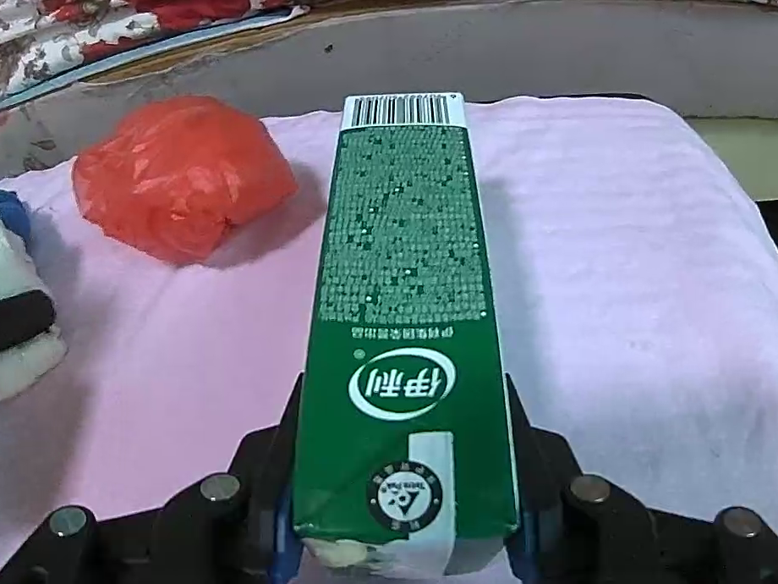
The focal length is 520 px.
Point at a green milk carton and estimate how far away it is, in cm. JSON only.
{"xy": [406, 471], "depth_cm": 8.0}
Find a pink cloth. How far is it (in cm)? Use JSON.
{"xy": [655, 330], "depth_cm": 14.8}
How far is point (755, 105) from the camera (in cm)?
32.3
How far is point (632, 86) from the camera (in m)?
0.32
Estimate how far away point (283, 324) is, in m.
0.17
